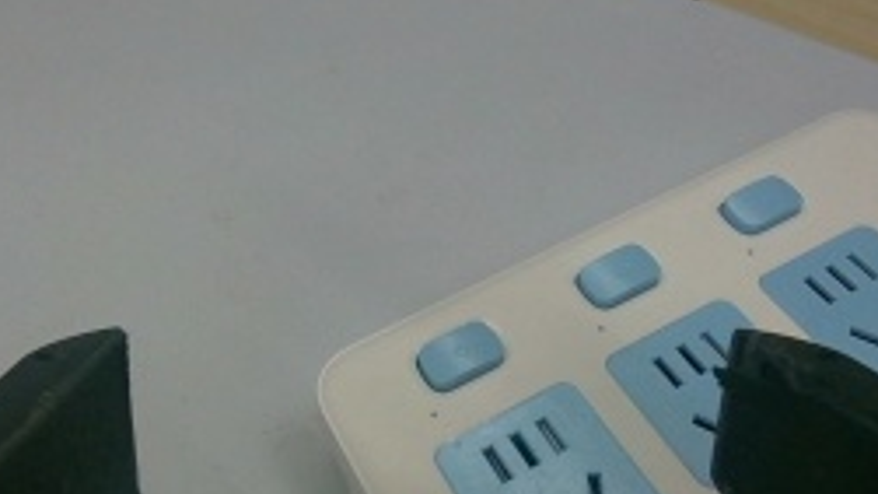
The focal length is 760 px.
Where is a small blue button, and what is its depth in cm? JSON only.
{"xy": [459, 355], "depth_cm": 16.3}
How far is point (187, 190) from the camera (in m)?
0.24
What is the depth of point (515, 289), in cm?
17.3
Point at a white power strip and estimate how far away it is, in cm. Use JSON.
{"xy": [522, 404], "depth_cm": 15.7}
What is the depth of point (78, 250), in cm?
22.9
